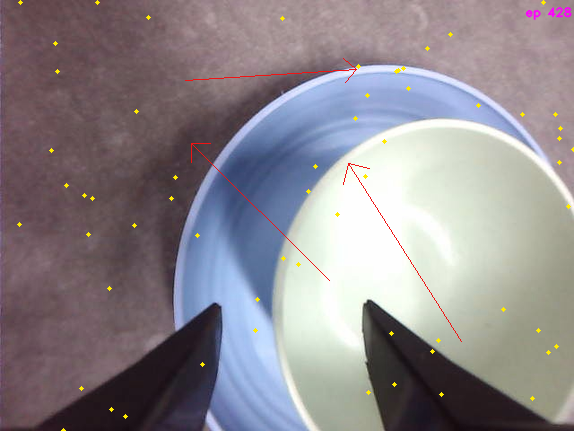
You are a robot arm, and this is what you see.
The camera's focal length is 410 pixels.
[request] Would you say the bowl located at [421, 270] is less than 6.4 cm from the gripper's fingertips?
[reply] No
